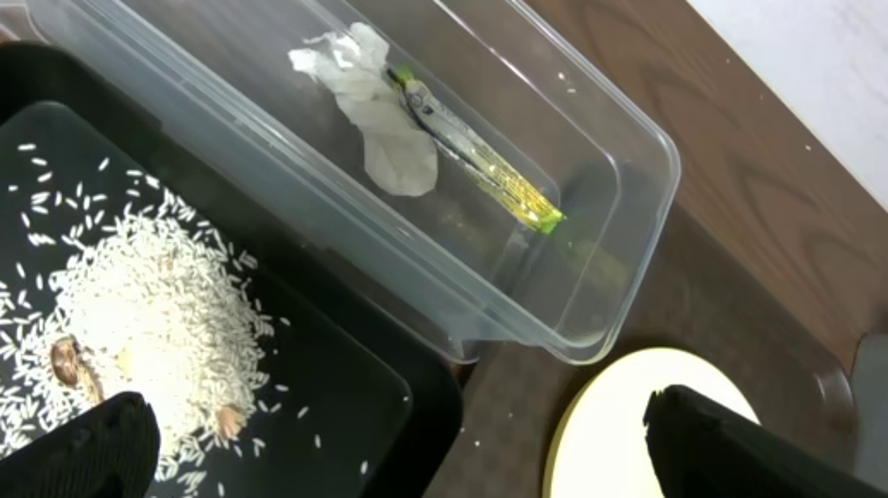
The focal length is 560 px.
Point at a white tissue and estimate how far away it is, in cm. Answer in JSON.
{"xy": [346, 64], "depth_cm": 29.8}
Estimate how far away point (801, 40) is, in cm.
46.2
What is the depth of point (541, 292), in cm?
30.3
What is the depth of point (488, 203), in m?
0.335
